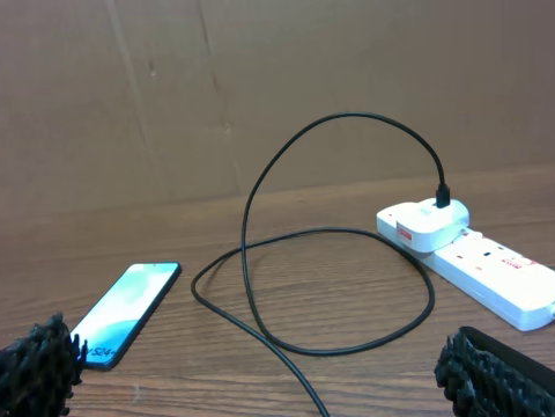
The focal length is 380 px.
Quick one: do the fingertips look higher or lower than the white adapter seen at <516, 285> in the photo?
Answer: The fingertips are lower in the photo.
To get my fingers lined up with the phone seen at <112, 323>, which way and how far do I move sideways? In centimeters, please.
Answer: Maybe 16.4cm left.
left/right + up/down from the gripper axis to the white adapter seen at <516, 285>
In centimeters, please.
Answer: You'd move 20.3cm right and 11.6cm down.
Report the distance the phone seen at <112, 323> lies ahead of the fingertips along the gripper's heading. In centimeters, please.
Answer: The phone seen at <112, 323> is 22.8cm ahead.
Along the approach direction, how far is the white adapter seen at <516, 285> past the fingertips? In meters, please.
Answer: That'd be 0.183m.
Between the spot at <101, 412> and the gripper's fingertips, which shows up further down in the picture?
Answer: The spot at <101, 412> is further down in the picture.
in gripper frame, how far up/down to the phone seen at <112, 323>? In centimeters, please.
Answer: The gripper should go 19.9cm down.
